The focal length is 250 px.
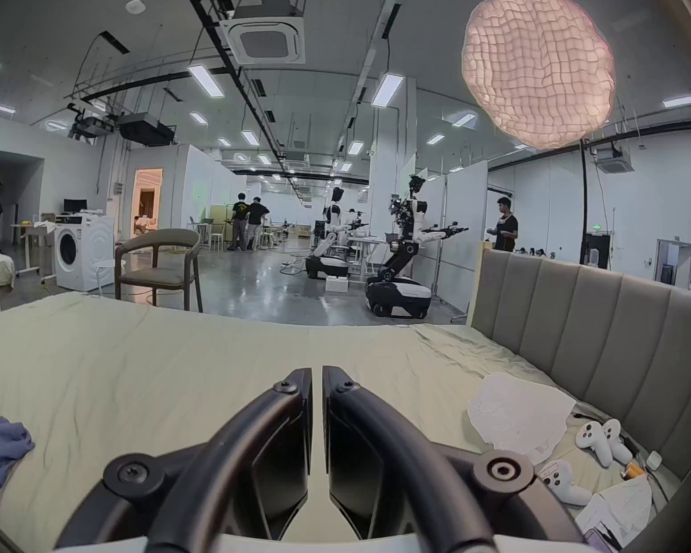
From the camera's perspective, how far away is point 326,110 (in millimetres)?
6593

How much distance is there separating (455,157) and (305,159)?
5.221 meters

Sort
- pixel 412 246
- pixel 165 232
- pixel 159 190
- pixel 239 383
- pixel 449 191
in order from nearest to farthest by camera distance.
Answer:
1. pixel 239 383
2. pixel 165 232
3. pixel 412 246
4. pixel 449 191
5. pixel 159 190

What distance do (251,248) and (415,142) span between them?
204.50 inches

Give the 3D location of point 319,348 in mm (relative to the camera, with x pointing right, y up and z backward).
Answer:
(-78, -228, -777)

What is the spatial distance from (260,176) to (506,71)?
7613 millimetres

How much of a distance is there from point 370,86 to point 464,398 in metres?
7.242

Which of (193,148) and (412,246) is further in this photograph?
(193,148)

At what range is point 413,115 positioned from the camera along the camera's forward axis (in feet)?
18.125

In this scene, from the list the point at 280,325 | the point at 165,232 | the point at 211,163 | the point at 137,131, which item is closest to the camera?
the point at 280,325

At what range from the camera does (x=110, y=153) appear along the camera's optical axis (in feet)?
14.725

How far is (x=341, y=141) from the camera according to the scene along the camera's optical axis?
285.79 inches

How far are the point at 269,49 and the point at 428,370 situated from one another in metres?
3.831

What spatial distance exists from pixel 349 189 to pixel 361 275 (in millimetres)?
4576

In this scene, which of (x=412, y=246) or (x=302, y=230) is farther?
(x=302, y=230)

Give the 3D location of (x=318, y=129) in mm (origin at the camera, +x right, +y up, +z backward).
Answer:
(-806, 4785, -7321)

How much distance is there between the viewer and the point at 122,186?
5.267m

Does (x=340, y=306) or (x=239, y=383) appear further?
(x=340, y=306)

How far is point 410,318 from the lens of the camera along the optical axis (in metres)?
2.635

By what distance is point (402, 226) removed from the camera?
2.704 m

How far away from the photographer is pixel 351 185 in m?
7.681

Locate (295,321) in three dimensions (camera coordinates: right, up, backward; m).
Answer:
(-0.451, -0.415, -2.275)

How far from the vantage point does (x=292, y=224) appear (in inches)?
288.37
